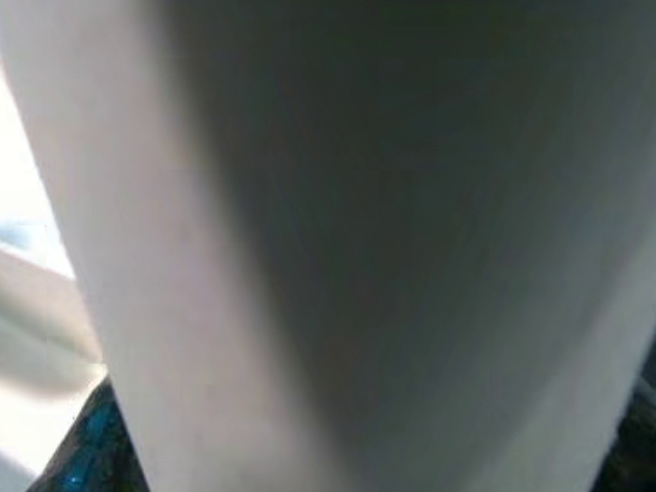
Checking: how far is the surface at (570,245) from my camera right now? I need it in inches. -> 2.1 in.
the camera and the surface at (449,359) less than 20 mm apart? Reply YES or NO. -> NO.
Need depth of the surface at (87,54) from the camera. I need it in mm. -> 48 mm.
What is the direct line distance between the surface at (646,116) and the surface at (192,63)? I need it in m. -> 0.032 m.
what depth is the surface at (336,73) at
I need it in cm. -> 4.5 cm.
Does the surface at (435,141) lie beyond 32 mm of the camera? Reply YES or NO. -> YES.
